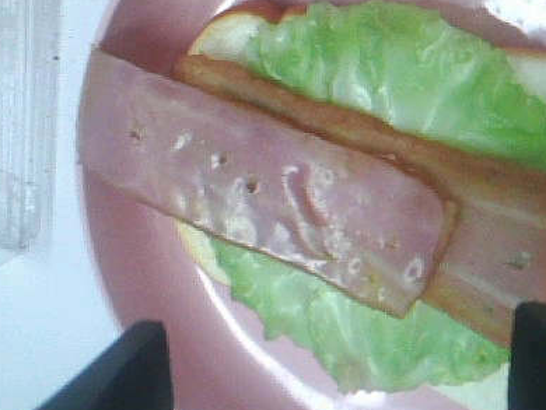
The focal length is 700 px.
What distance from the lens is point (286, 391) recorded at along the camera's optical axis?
25.6cm

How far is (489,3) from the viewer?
193 mm

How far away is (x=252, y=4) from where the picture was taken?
218mm

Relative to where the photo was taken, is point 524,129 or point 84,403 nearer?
point 84,403

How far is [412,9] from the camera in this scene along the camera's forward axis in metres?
0.18

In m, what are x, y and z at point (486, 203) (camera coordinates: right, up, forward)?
(0.056, 0.000, 0.181)

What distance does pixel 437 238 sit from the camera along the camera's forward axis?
0.619ft

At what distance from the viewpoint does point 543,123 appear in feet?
0.56

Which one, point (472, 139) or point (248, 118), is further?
point (248, 118)

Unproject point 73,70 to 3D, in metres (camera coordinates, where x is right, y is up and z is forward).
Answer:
(-0.078, 0.053, 0.282)

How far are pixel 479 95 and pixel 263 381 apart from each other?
135mm

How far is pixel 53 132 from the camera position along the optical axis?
295 mm

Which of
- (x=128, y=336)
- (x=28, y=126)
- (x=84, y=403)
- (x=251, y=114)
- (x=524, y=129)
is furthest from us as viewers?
(x=28, y=126)

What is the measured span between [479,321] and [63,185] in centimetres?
18.5

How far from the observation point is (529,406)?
12.3cm

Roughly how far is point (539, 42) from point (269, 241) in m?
0.10

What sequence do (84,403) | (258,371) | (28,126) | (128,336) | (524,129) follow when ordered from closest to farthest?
(84,403), (128,336), (524,129), (258,371), (28,126)

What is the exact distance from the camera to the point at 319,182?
7.98 inches

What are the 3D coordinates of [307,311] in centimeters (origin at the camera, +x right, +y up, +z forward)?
(1.1, -3.3, 21.9)

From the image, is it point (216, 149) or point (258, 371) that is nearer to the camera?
point (216, 149)

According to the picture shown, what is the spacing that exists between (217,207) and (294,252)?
2.7 centimetres

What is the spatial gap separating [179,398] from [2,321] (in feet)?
0.43

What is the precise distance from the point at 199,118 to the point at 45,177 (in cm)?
11.8
